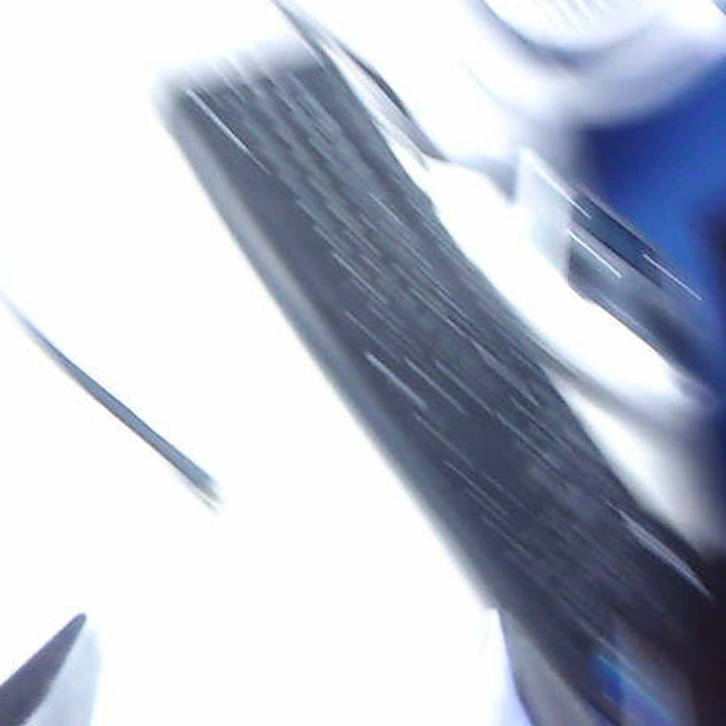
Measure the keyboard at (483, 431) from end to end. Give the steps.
Physical span ≈ 43.6 cm
Endpoints: (226, 75), (626, 628)
Span in the image = √((626 - 226)² + (628 - 75)²) = 683 px
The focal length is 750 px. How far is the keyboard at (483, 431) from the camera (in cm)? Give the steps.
Distance = focal length · physical span / span in the image = 750 · 43.6 / 683 = 47.9 cm
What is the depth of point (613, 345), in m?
0.55
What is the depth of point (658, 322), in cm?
58.5
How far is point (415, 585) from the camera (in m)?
0.43
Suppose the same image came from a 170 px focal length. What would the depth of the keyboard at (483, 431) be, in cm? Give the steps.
Distance = focal length · physical span / span in the image = 170 · 43.6 / 683 = 10.9 cm
